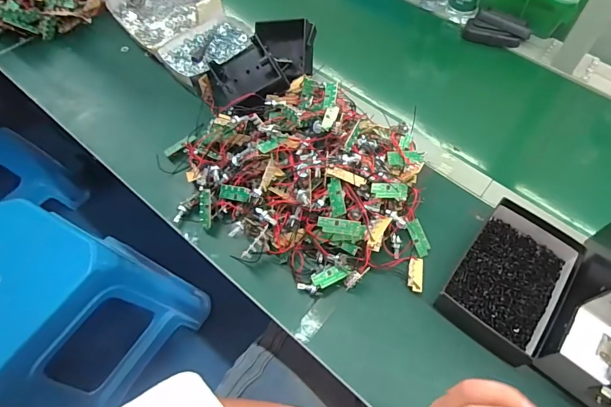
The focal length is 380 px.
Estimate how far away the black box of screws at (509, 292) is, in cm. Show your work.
Edge pixels: (550, 225), (478, 343)
Actual span ≈ 16.9 cm
Span in pixels = √((550 - 478)² + (343 - 225)²) = 138 px
Distance from the camera = focal length · actual span / span in pixels = 380 · 16.9 / 138 = 46.5 cm
